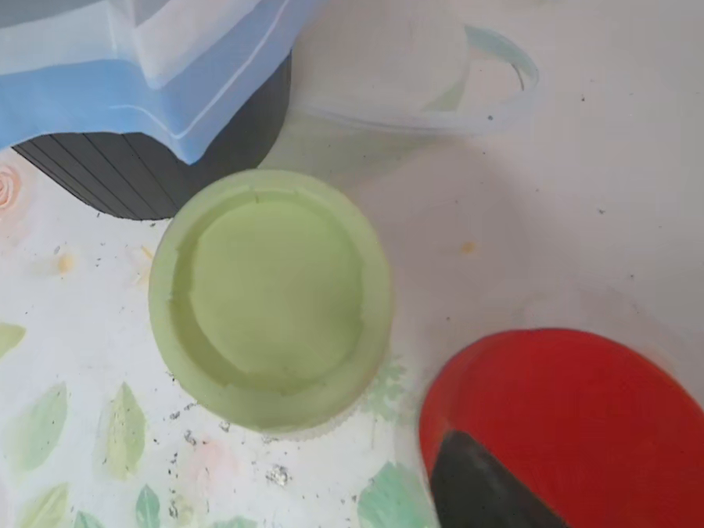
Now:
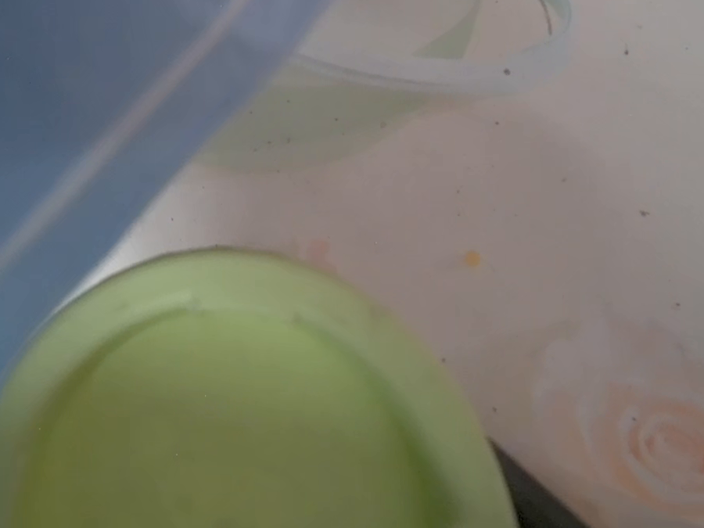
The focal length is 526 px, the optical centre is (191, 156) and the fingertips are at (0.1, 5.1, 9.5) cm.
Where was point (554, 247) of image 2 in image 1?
[531, 237]
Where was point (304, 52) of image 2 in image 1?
[339, 111]
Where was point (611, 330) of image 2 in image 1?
[579, 296]
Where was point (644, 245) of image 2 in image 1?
[603, 234]
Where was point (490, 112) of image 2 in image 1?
[479, 146]
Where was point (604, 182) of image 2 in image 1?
[569, 191]
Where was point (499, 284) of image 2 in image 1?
[489, 264]
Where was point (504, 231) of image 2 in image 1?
[492, 228]
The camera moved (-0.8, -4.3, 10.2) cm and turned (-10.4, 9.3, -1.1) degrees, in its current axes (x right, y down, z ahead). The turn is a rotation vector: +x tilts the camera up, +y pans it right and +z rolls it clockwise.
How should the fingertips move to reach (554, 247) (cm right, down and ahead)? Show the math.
Match in image 1: (531, 237)
Lens distortion: small
Corrected for the turn = (531, 237) rotated by (10.4, -9.3, 1.1) degrees = (417, 143)
Parallax in x = 417 − 554 = -137 px
Pixels from centre = 417 − 191 = 226 px
Depth = (focal length × move right − pixels from centre × move ahead) / parallax = (526 × (-0.8) − 226 × 10.2) / (-137) = (-420.8 − 2305.2) / (-137) = -2726 / (-137) = 19.9 cm
Right of the camera ≈ 13.8 cm
Down from the camera ≈ 3.2 cm
Offset = (right, down, depth) − fingertips = (13.8, 3.2, 19.9) − (0.1, 5.1, 9.5) = (13.7, -1.9, 10.4) cm
Between the fingers? no
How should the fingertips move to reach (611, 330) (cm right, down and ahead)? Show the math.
Match in image 1: (579, 296)
Lens distortion: small
Corrected for the turn = (579, 296) rotated by (10.4, -9.3, 1.1) degrees = (450, 195)
Parallax in x = 450 − 611 = -161 px
Pixels from centre = 450 − 191 = 259 px
Depth = (focal length × move right − pixels from centre × move ahead) / parallax = (526 × (-0.8) − 259 × 10.2) / (-161) = (-420.8 − 2641.8) / (-161) = -3062.6 / (-161) = 19.0 cm
Right of the camera ≈ 15.2 cm
Down from the camera ≈ 5.9 cm
Offset = (right, down, depth) − fingertips = (15.2, 5.9, 19.0) − (0.1, 5.1, 9.5) = (15.1, 0.8, 9.5) cm
Between the fingers? no
